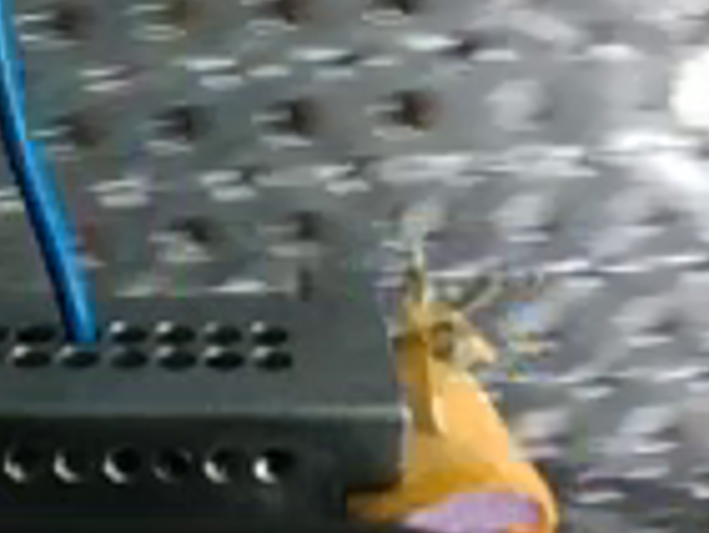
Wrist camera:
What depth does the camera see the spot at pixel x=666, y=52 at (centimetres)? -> About 27.3 cm.
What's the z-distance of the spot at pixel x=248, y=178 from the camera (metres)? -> About 0.270 m.
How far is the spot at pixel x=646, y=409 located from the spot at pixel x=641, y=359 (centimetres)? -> 0.9 cm or so.
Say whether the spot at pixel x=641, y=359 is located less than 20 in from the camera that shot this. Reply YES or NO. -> YES.
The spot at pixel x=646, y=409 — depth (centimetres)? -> 28.4 cm.
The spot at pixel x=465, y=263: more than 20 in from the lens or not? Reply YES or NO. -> NO.
